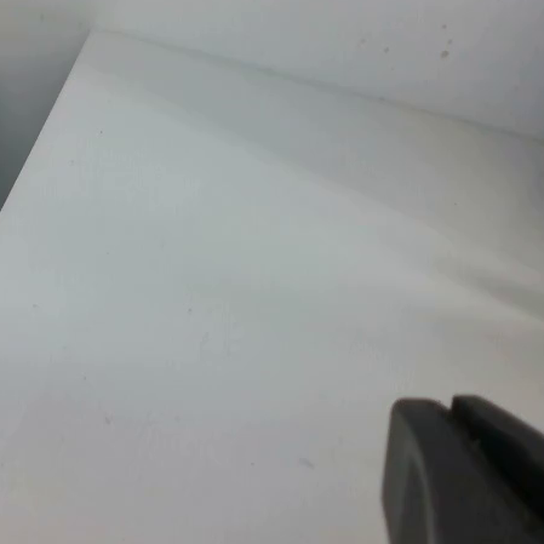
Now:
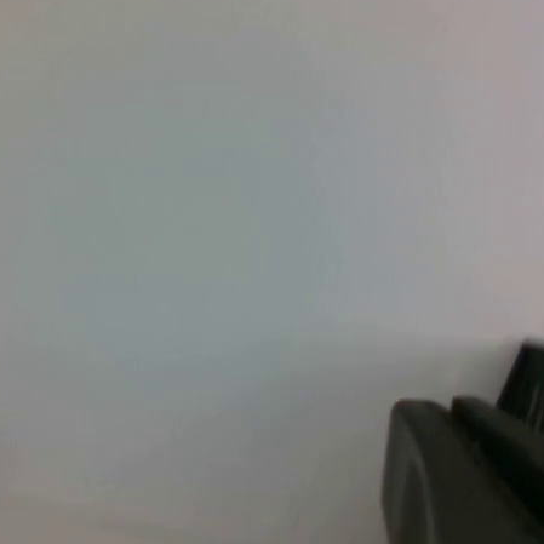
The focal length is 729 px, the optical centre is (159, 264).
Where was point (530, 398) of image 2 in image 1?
out of view
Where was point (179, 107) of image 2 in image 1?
out of view
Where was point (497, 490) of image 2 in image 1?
on the gripper
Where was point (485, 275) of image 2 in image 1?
out of view
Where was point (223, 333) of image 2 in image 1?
out of view
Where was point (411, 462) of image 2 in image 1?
on the gripper
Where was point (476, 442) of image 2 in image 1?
on the gripper
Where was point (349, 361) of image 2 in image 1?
out of view
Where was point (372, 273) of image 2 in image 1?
out of view
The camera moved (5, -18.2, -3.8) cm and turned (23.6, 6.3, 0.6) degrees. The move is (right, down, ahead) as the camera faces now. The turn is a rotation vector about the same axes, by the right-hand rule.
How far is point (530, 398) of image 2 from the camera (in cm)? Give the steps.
In image 1: out of view, so can't triangulate
Depth by eye ≈ 53.4 cm
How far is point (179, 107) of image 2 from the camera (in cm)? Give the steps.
In image 1: out of view, so can't triangulate
Depth by eye ≈ 50.8 cm
